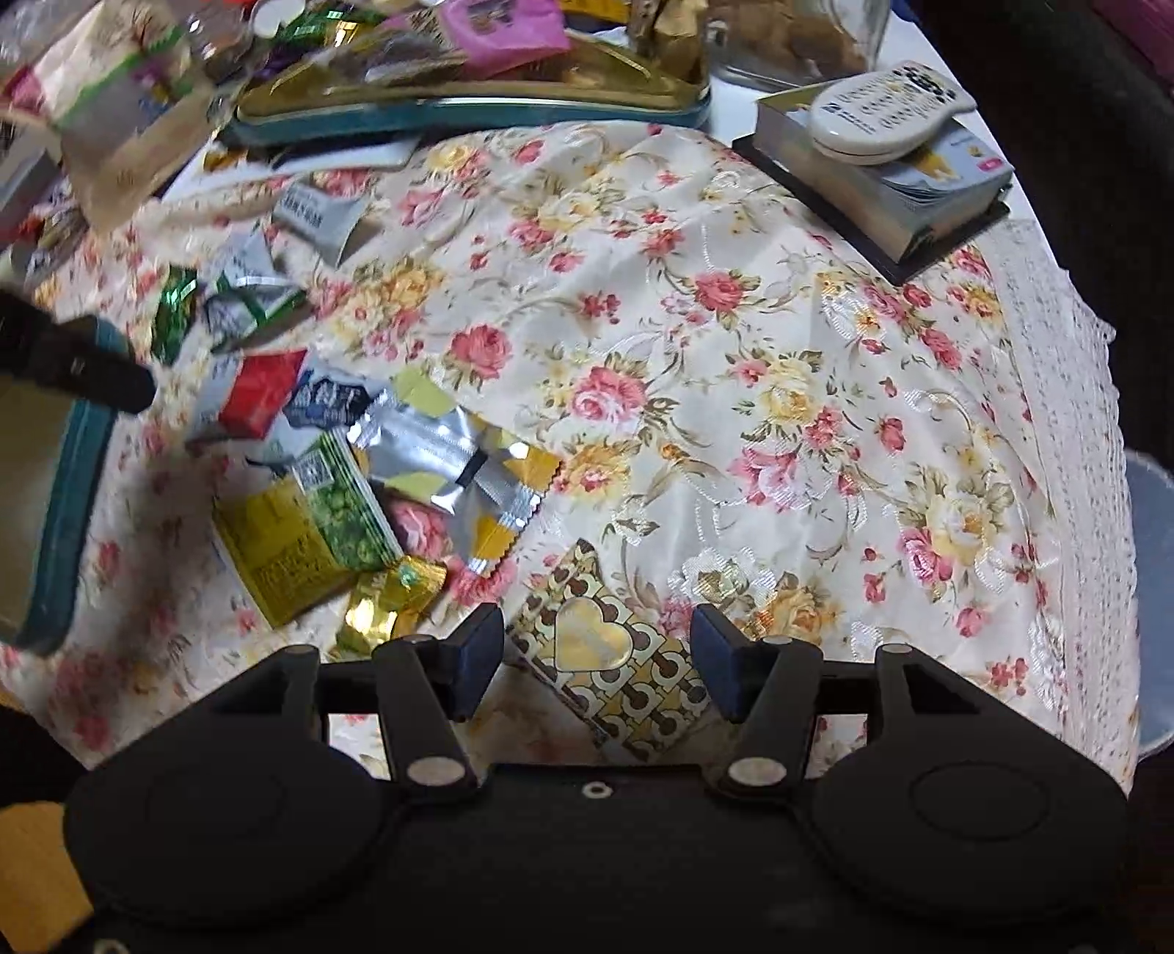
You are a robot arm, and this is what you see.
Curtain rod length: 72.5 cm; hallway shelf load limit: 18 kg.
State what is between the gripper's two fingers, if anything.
A patterned packet with a heart on it
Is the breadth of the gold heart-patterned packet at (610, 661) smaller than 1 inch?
No
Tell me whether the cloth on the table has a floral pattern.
Yes, the cloth is printed with flowers.
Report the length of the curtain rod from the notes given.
The curtain rod is 72.5 cm long.
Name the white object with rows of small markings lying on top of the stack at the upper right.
It looks like a remote control.
